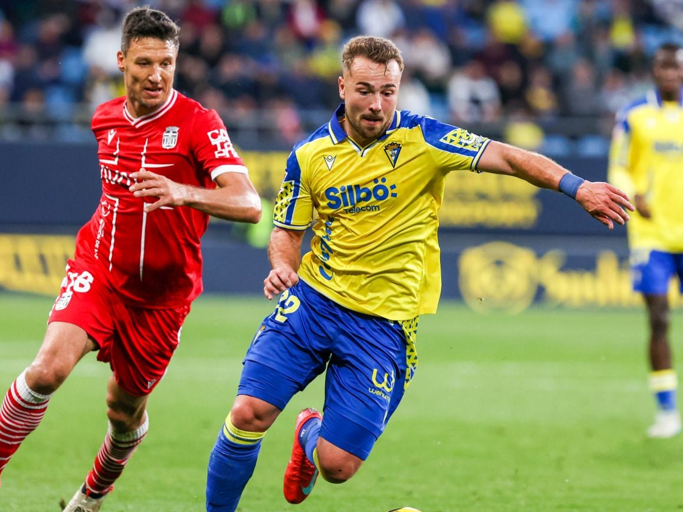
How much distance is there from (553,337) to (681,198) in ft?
41.5

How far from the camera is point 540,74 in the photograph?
42.5 meters

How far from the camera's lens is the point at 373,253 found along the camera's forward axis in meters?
11.7

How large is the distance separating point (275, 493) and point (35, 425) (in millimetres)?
3637

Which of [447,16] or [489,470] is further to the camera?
[447,16]

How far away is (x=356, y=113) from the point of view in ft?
37.8

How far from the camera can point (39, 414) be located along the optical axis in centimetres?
1173

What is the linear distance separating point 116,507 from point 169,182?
12.2 feet

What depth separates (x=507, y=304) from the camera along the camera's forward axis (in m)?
39.5

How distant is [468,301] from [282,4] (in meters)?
7.33

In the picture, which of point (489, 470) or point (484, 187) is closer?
point (489, 470)

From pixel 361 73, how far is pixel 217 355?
17.1 meters

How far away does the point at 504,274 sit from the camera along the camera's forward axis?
39824mm

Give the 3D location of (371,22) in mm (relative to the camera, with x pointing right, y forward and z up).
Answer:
(504, 43987, 3936)

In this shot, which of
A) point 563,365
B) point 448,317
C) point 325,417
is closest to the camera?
point 325,417

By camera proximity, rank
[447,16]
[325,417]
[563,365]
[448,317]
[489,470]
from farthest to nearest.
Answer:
1. [447,16]
2. [448,317]
3. [563,365]
4. [489,470]
5. [325,417]

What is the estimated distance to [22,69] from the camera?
40614 mm

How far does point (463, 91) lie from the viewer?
41.8 meters

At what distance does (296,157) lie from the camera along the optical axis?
11.7 meters

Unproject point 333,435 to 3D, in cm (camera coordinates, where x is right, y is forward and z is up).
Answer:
(-3, 1144, -79)

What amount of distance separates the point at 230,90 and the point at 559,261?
5886 millimetres

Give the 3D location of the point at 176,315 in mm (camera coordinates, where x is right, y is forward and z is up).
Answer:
(-787, 12449, -286)

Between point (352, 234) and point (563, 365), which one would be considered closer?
point (352, 234)
